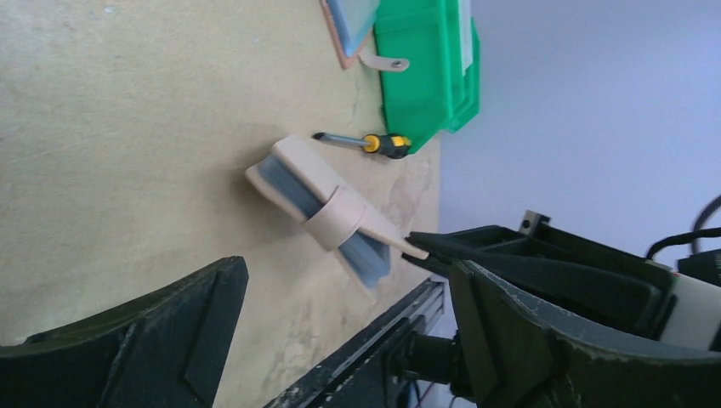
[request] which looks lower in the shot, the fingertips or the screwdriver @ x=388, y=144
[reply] the fingertips
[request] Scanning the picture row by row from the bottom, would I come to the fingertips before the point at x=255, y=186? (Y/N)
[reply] Y
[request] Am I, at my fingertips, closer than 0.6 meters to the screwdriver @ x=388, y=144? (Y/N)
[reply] Y
